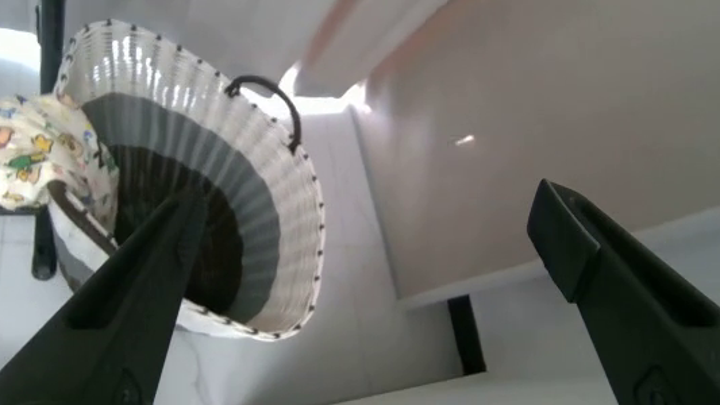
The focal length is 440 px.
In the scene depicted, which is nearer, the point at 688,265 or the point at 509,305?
the point at 688,265

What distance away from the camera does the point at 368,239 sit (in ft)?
4.465

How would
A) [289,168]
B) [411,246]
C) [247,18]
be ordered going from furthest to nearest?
[411,246] → [247,18] → [289,168]

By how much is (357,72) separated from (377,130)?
20.0 cm

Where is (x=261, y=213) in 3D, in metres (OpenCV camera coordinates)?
(-0.194, 0.023, 0.847)

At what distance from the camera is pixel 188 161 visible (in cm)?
87.3

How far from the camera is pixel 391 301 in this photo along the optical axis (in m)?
1.323

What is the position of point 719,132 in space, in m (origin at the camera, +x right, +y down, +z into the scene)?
(0.639, -0.124, 0.805)

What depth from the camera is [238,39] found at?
3.466 feet

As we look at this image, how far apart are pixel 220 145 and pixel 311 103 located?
0.659 meters

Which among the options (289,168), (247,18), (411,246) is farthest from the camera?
(411,246)

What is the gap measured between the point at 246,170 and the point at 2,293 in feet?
1.687

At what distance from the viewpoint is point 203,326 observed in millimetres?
589

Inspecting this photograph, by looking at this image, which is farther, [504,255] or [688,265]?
[504,255]

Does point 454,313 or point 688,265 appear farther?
point 454,313

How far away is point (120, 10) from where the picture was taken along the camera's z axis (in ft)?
3.050

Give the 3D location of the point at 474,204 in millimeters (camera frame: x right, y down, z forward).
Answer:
(306, 6, 1192)

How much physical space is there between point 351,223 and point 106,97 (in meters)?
0.801

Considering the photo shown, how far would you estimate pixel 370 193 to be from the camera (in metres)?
1.443

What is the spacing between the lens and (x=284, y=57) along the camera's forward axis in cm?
116.4

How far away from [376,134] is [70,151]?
1.053 m

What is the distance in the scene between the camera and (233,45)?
1.072 meters

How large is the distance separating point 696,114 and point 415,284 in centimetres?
78.7
